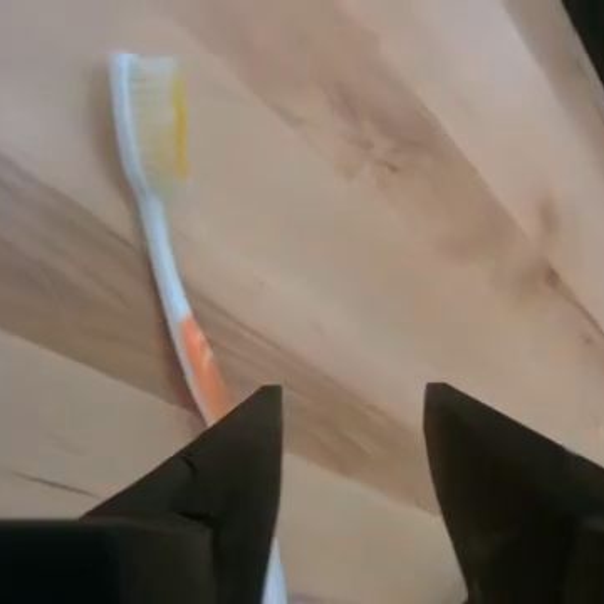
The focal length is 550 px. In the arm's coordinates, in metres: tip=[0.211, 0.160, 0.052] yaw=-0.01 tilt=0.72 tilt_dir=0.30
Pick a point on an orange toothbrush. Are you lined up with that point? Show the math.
Orange toothbrush: at (168, 252)
Going straight down, the gripper lands at: (205, 349)
Error right in the picture: about -0.009 m
Error up in the picture: about 0.028 m
Picture right, in the arm's axes = (cos(yaw), sin(yaw)) = (cos(-0.01), sin(-0.01)) = (1.000, -0.010)
Picture up, in the arm's axes = (-sin(yaw), cos(yaw)) = (0.010, 1.000)
Move = error right * picture right + error up * picture up = -0.009 * (1.000, -0.010) + 0.028 * (0.010, 1.000) = (-0.009, 0.028) m
New position = tip + move = (0.211, 0.160) + (-0.009, 0.028) = (0.202, 0.188) m
Distance to move = sqrt((-0.009)^2 + 0.028^2) = 0.029 m
Lined up (within 0.02 m)? 0.029 >= 0.02, so no
